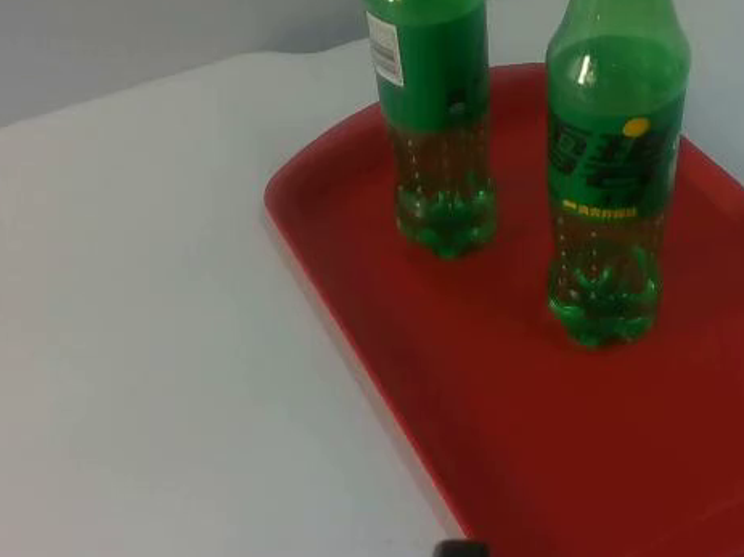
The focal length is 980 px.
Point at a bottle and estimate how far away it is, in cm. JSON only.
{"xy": [621, 50], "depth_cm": 40.4}
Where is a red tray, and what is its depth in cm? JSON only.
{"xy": [616, 472], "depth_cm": 48.0}
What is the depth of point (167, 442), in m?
0.51
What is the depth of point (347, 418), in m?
0.51
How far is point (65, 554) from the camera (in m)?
0.47
